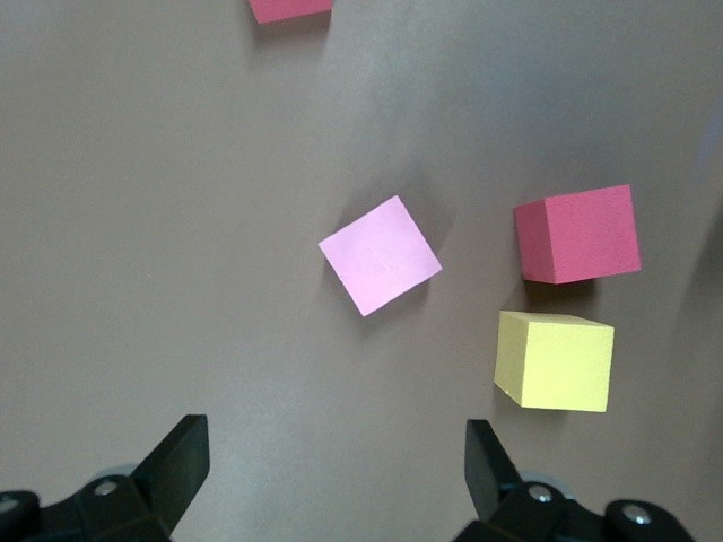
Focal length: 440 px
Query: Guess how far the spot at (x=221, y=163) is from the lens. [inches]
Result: 14.0 inches.
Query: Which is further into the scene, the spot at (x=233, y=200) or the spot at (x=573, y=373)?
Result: The spot at (x=233, y=200).
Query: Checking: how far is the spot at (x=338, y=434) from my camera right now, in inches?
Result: 14.3 inches.
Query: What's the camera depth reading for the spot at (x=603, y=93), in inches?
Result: 13.9 inches.
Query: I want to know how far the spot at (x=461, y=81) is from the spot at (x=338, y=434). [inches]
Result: 12.0 inches.
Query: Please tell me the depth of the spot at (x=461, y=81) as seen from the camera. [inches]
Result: 13.9 inches.
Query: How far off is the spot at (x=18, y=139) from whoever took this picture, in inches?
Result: 14.0 inches.
